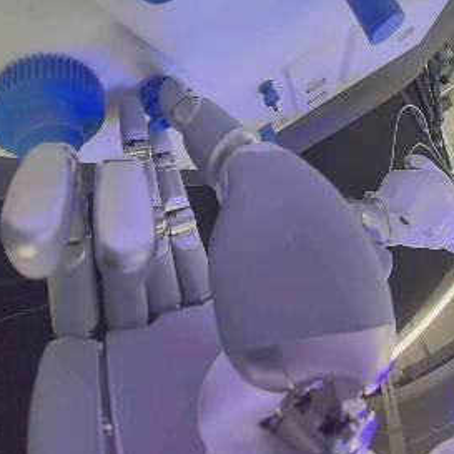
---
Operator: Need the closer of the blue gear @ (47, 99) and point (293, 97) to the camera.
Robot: blue gear @ (47, 99)
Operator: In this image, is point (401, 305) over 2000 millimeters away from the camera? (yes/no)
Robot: No
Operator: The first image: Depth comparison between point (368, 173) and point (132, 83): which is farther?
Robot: point (368, 173)
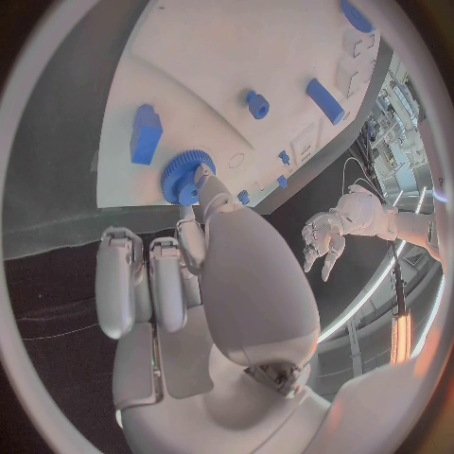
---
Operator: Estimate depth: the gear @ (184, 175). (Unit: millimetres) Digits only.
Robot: 114
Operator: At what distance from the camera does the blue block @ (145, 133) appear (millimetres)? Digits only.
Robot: 52
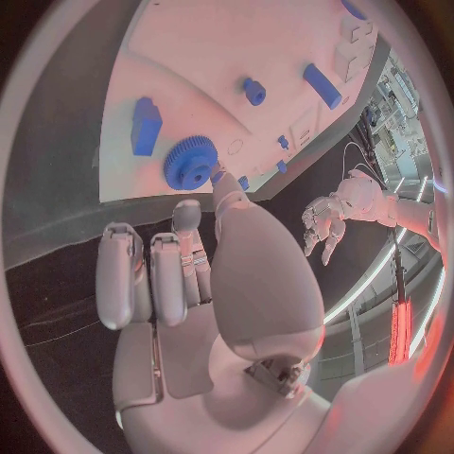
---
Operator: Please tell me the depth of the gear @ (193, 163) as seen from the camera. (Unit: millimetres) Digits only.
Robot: 115
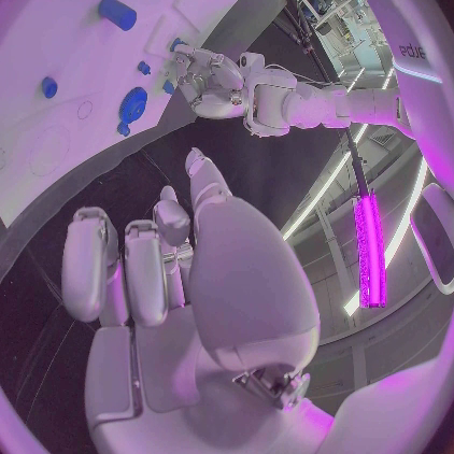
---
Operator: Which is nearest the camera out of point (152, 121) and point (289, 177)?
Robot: point (152, 121)
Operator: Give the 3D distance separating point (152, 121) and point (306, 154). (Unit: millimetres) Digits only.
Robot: 1259
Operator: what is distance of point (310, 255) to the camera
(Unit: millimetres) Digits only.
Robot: 2751
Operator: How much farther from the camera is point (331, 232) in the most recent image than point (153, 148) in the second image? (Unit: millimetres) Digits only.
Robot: 2222
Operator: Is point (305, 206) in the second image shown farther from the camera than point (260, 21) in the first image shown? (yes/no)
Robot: Yes
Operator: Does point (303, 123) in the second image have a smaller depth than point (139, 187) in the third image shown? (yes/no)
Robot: No
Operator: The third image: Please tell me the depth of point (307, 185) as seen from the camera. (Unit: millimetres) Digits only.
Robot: 661
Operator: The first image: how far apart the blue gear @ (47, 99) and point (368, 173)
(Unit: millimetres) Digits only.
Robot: 844
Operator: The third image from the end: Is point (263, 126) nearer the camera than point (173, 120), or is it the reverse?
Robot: point (173, 120)
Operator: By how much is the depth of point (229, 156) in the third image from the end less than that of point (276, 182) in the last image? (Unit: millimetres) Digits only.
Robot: 1079
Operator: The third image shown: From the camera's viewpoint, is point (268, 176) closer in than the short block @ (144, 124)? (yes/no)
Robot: No
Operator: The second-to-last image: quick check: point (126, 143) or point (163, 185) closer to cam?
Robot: point (126, 143)
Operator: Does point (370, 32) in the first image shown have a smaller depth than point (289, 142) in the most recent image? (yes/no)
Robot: Yes
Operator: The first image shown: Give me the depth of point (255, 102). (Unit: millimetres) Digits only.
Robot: 202
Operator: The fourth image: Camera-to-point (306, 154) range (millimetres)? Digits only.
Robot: 1139
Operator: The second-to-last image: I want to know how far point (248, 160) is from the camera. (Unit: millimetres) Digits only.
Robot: 207
